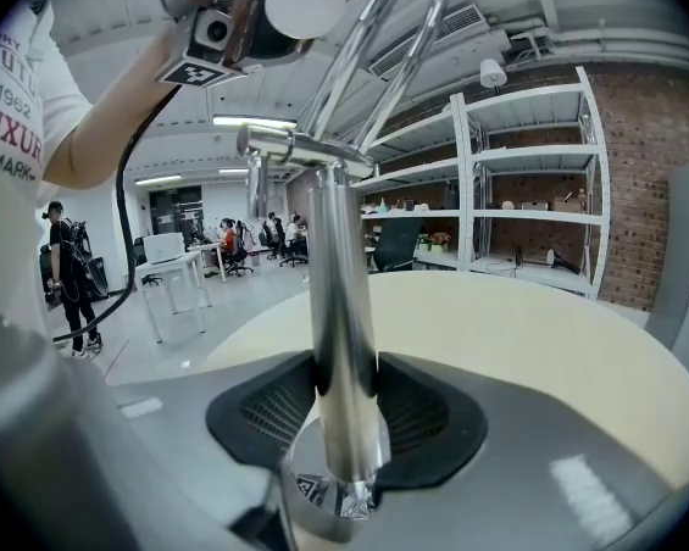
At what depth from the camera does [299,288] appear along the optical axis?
8.671 feet

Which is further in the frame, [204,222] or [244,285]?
[204,222]

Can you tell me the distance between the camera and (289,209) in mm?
4894

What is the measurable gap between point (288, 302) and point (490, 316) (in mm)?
498

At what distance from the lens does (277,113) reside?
87.04 inches

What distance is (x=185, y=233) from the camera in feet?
14.668

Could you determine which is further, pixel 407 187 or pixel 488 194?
pixel 407 187

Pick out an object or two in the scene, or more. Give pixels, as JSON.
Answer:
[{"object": "post", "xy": [340, 309]}]

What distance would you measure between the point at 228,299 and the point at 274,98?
289.2 cm

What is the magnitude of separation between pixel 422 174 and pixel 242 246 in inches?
136.98

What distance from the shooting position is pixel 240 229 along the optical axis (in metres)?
3.343

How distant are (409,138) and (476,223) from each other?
3.494 ft

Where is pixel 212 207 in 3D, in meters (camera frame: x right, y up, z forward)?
(-3.829, 1.917, 4.481)

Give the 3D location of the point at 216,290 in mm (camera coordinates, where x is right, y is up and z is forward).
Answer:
(-2115, -273, 2705)

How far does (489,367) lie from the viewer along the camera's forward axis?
0.226 metres

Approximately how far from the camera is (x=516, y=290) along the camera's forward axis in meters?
0.445

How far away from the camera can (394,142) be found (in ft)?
5.258

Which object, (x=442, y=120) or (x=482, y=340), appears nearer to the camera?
(x=482, y=340)
